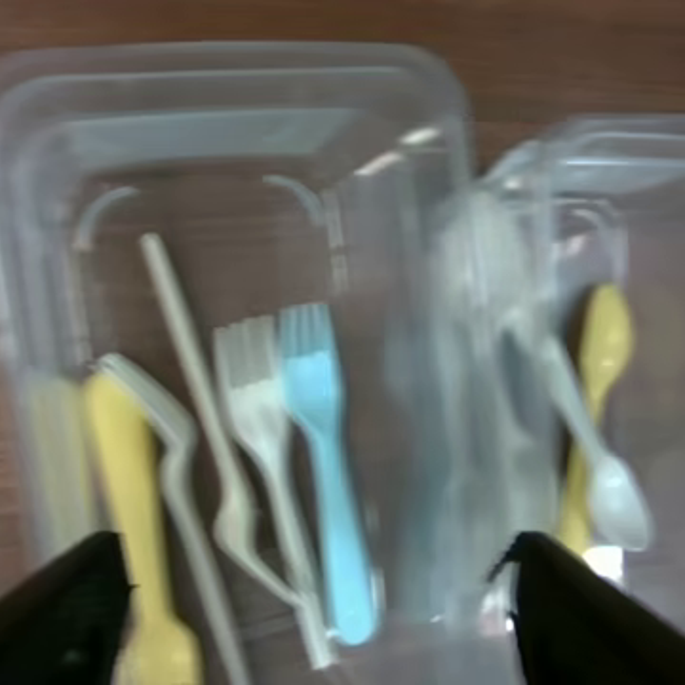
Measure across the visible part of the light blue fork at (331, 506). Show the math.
Physical span ≈ 16.0 cm
Opposite edges: (300, 307), (354, 644)
Span in pixels = √((354 - 300)² + (644 - 307)²) = 341 px
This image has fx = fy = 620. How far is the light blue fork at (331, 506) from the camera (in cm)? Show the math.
Depth = focal length · physical span / span in pixels = 620 · 16.0 / 341 = 29.1 cm
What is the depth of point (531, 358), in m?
0.30
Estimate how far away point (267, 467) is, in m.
0.27
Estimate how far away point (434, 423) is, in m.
0.29
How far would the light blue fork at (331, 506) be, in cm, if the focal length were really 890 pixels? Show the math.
Depth = focal length · physical span / span in pixels = 890 · 16.0 / 341 = 41.8 cm
